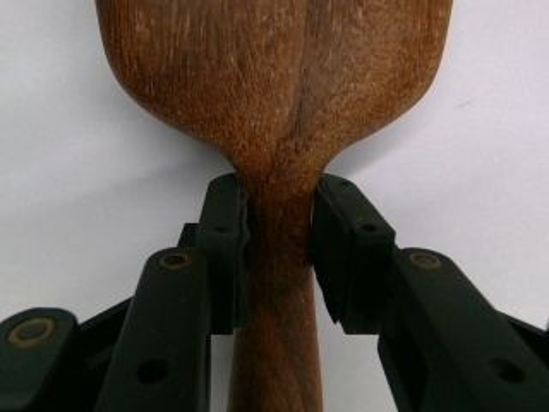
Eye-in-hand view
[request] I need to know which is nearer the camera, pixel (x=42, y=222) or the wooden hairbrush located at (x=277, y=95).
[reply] The wooden hairbrush located at (x=277, y=95) is closer.
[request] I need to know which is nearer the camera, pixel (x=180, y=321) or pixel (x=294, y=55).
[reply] Pixel (x=180, y=321) is closer.
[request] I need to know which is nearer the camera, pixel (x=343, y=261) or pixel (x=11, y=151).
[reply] Pixel (x=343, y=261) is closer.
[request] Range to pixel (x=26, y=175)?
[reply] Estimated at 10.7 centimeters.
